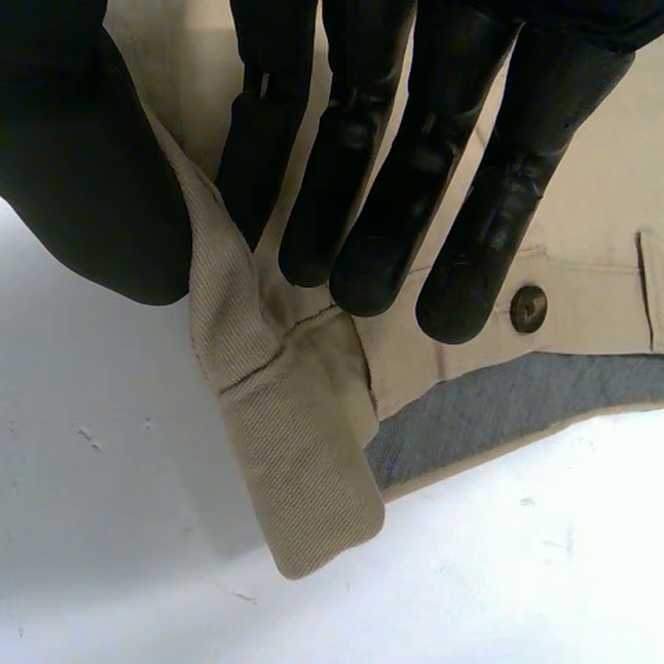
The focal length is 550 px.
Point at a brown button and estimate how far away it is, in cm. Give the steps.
Position in the image: (527, 307)
Edges: (528, 285), (528, 332)
Apparent size = 332 - 285 = 47 px
Actual size ≈ 1.9 cm
Depth = focal length · actual size / apparent size = 550 · 1.9 / 47 = 22.2 cm
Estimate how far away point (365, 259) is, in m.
0.119
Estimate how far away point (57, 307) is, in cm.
15.0
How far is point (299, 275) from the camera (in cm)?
13.4
